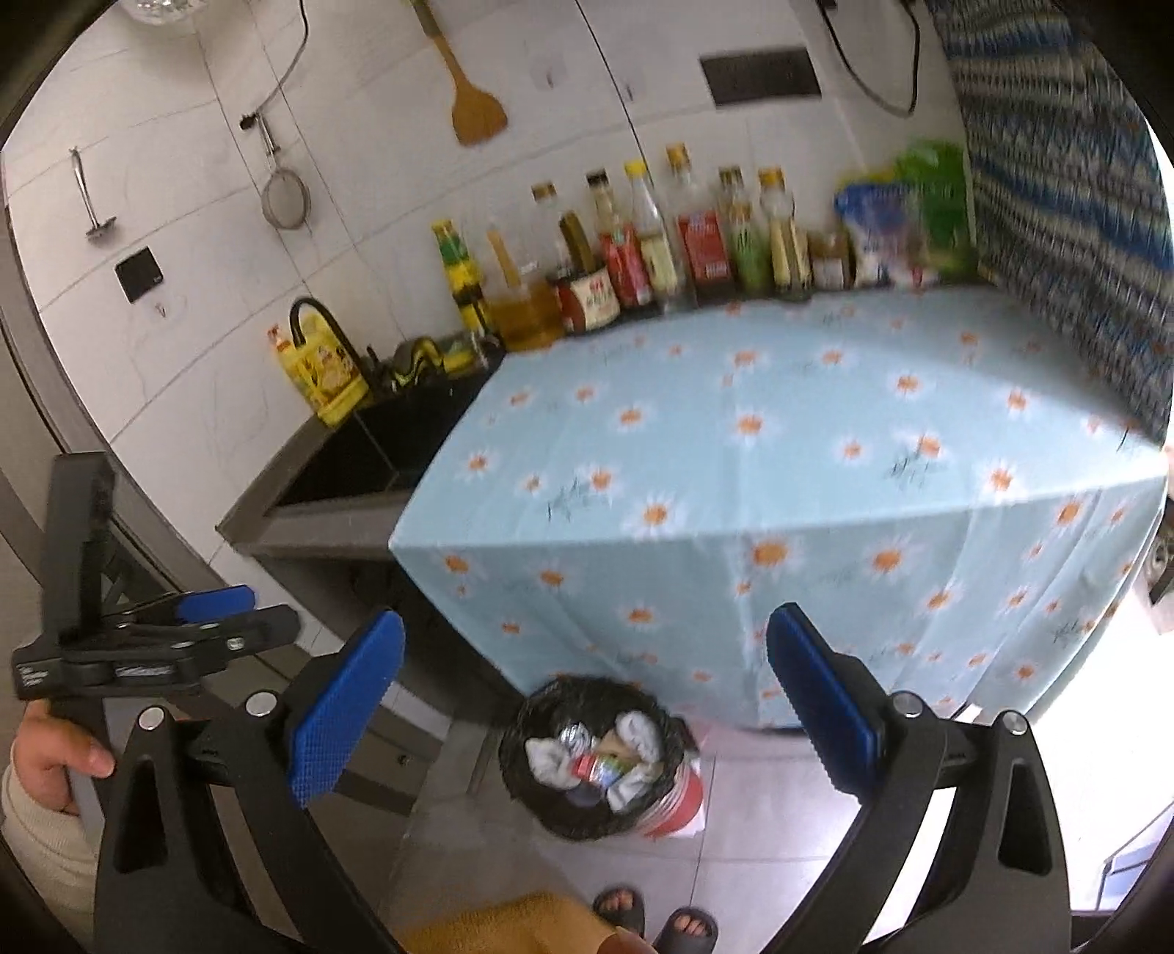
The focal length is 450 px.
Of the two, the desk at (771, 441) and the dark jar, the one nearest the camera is the desk.
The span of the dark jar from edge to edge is 0.090m.
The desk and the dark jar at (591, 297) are 0.400m apart.
